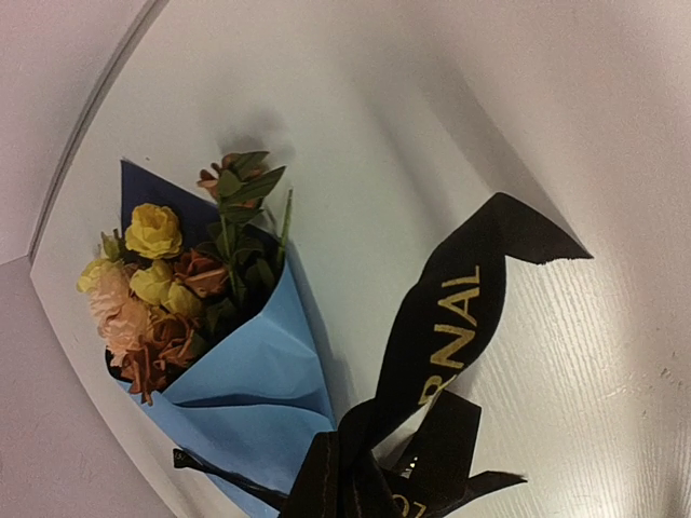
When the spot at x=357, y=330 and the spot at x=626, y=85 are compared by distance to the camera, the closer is the spot at x=626, y=85.
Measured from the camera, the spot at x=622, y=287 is 162 mm away.
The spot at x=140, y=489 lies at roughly 694 mm from the camera.
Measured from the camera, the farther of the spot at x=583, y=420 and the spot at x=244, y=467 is the spot at x=244, y=467.
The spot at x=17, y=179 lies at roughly 384 mm from the camera.
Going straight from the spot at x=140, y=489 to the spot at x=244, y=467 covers 656 mm.
